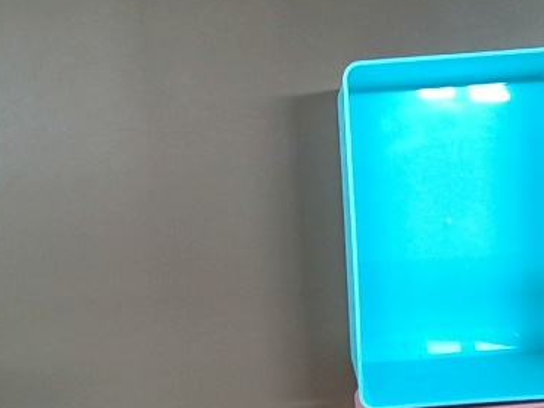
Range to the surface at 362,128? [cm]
That's 60.9 cm.
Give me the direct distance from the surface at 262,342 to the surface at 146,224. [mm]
Just about 179 mm.
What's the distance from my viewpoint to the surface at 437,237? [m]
Around 0.617 m.
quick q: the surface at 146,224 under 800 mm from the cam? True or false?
true
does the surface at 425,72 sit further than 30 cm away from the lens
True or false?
true
